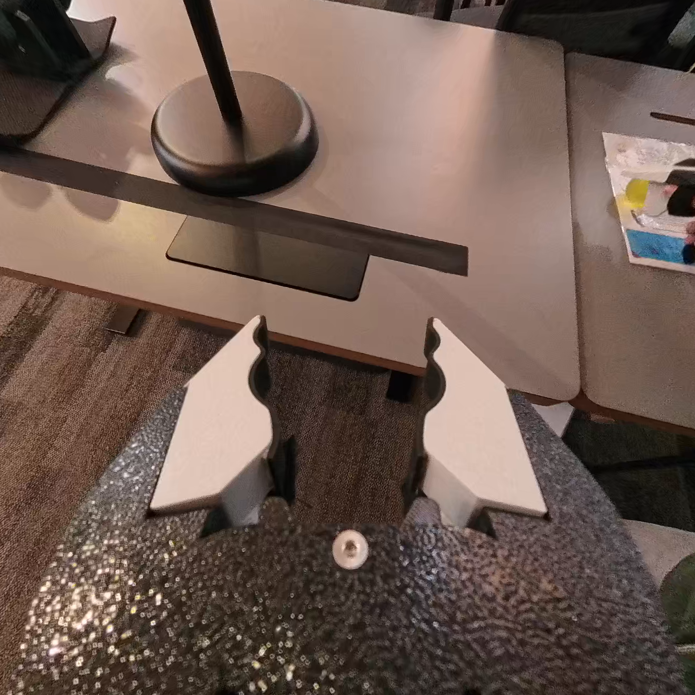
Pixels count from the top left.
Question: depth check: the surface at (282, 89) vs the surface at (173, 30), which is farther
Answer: the surface at (173, 30)

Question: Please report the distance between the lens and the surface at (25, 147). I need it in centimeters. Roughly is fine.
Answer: about 44 cm

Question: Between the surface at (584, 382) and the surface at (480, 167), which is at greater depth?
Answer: the surface at (480, 167)

